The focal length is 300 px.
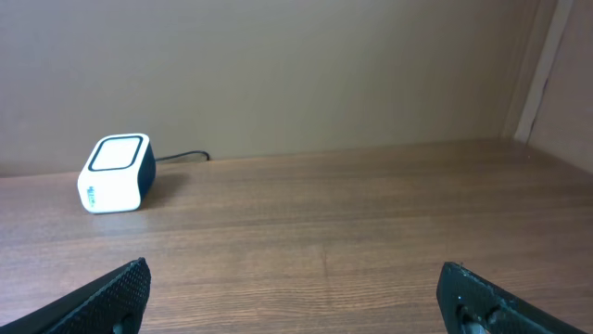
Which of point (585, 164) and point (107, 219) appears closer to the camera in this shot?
point (107, 219)

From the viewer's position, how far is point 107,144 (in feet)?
1.65

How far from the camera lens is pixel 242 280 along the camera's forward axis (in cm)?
33.2

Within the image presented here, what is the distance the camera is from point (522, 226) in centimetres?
39.2

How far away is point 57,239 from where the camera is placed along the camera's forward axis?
41.2cm

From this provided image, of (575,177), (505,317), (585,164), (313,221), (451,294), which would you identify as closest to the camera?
(505,317)

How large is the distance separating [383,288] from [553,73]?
0.60 meters

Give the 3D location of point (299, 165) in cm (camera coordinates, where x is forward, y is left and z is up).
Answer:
(58.6, -1.2, 0.1)

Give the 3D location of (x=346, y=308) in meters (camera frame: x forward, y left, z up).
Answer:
(0.294, -0.051, -0.140)

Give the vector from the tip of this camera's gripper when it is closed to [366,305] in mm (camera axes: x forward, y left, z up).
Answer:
(201, -72, -103)

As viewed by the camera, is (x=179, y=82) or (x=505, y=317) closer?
(x=505, y=317)

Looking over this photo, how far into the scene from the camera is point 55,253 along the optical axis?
38.6 cm

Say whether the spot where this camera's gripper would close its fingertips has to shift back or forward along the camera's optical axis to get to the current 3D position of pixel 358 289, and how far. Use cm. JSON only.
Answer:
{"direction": "forward", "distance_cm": 21.9}

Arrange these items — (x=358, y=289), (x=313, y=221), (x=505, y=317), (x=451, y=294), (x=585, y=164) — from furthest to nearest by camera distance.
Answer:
(x=585, y=164)
(x=313, y=221)
(x=358, y=289)
(x=451, y=294)
(x=505, y=317)

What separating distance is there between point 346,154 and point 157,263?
403 mm

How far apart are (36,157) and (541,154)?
1001mm

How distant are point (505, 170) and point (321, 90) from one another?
36.3 centimetres

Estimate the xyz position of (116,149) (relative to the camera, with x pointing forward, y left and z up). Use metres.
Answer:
(0.491, 0.292, 0.026)

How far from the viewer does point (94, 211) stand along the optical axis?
0.46 meters

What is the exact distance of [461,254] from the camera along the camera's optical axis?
1.153ft

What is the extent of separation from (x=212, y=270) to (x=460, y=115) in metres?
0.59

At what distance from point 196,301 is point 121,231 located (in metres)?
0.19

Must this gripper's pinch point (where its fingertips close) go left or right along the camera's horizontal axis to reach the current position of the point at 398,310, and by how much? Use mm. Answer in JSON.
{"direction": "right", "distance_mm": 102}

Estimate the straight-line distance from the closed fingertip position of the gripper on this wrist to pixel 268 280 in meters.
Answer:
0.25

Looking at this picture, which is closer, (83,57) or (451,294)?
(451,294)

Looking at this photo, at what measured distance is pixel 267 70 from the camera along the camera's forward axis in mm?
564

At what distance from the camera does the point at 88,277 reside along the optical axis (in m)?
0.34
